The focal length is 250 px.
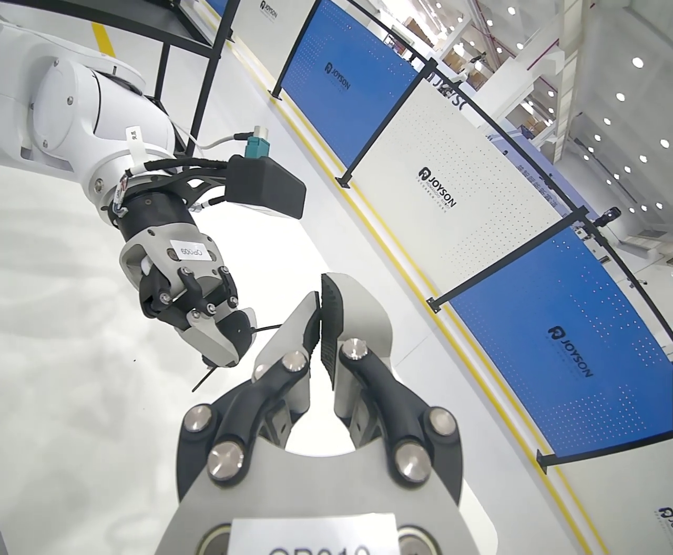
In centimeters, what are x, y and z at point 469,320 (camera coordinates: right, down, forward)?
(105.1, 29.0, 185.7)

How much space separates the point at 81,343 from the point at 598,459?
2.729m

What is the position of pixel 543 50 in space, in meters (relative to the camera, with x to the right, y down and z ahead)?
(3.306, -3.535, 3.357)

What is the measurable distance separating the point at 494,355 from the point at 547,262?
0.745m

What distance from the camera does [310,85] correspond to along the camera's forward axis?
218.6 cm

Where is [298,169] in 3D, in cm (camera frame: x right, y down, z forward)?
(-22.6, -86.4, 195.5)

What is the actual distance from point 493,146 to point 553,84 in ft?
14.354

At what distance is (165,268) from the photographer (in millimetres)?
182

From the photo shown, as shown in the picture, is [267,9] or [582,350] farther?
[267,9]

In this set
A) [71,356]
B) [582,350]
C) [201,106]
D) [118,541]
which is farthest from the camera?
[582,350]

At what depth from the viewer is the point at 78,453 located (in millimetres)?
246

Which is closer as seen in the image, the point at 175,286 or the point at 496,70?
the point at 175,286

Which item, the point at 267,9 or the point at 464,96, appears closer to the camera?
the point at 464,96

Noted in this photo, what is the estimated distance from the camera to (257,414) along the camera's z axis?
0.072 meters

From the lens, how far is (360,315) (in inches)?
4.10

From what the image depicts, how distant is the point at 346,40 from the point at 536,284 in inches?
91.68

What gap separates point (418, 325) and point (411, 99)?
5.364 feet

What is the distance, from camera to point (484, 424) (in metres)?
1.664

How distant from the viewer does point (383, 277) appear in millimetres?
1853

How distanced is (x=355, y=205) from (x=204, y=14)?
2.681m

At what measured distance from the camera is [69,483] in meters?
0.230

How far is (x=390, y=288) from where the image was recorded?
1835 millimetres

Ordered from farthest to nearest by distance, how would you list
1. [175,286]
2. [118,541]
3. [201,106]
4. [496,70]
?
[496,70]
[201,106]
[118,541]
[175,286]
